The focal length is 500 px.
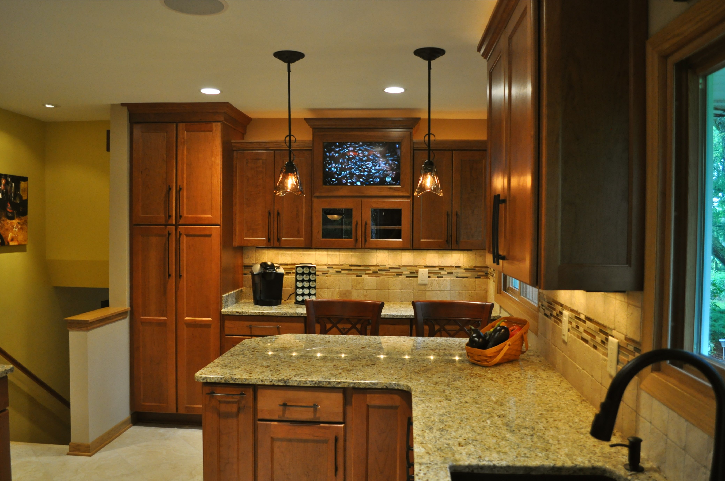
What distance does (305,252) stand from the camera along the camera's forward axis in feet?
14.2

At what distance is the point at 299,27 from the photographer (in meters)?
2.26

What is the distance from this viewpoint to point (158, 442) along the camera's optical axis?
3617 mm

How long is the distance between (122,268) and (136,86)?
144 cm

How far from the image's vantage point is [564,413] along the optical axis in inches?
64.2

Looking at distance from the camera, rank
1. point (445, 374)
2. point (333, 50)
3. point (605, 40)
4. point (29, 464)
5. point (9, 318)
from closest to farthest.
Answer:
1. point (605, 40)
2. point (445, 374)
3. point (333, 50)
4. point (29, 464)
5. point (9, 318)

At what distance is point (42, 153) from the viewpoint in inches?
176

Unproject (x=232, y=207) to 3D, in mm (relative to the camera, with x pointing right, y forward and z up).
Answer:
(-1068, 4070, 268)

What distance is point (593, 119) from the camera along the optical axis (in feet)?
4.72

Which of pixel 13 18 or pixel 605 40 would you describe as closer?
pixel 605 40

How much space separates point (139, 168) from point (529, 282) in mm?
3347

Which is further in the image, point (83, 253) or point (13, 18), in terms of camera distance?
point (83, 253)

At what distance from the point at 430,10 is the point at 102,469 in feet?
11.0

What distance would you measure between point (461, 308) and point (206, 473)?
5.11 ft

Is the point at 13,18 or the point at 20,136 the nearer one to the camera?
the point at 13,18

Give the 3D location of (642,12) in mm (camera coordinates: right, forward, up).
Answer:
(800, 1416, 651)

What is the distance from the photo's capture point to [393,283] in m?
4.30

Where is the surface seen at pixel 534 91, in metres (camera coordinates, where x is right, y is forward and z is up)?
(0.52, 1.49, 0.45)

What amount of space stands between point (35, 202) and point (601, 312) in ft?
15.2

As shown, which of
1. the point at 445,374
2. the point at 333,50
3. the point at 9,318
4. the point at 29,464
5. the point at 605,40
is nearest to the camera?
the point at 605,40

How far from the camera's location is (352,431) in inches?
77.9

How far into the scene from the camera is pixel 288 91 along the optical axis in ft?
9.68

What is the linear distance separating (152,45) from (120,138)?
160 cm
